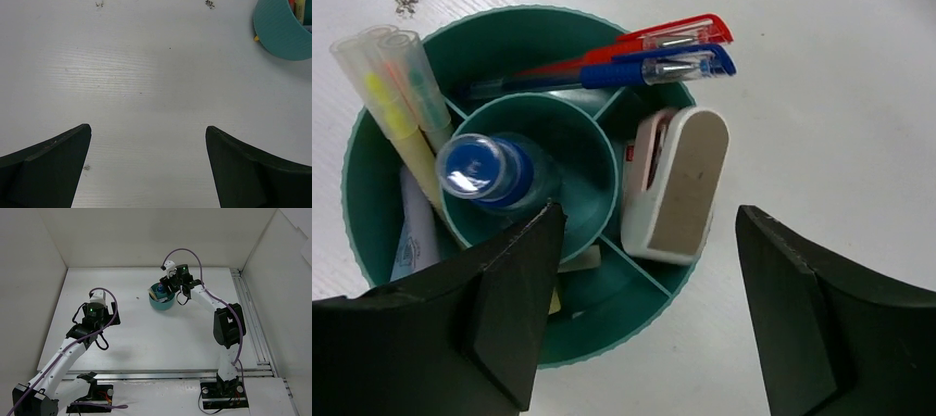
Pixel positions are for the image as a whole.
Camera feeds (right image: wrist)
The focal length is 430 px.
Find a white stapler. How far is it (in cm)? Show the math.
Position in the image: (678, 177)
Edges: (652, 260), (686, 108)
Span in the image = √((686 − 652)² + (260 − 108)²) = 156 px
True span ≈ 6.3 cm
Depth = focal length × true span ÷ span in the image = 430 × 6.3 ÷ 156 = 17.4 cm
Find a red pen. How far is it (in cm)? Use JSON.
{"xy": [663, 37], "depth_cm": 17.2}
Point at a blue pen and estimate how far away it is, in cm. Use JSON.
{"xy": [651, 70], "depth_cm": 16.8}
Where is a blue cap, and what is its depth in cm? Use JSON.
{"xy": [479, 167], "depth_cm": 10.9}
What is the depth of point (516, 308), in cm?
10.1
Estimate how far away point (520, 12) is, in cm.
18.4
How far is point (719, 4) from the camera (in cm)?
29.4
